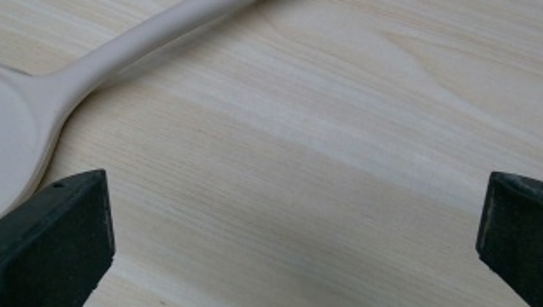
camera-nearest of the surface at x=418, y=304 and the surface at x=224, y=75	the surface at x=418, y=304
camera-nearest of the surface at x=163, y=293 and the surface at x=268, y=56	the surface at x=163, y=293
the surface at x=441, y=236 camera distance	157 millimetres
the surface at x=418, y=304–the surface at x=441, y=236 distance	29 millimetres
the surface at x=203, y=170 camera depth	163 millimetres
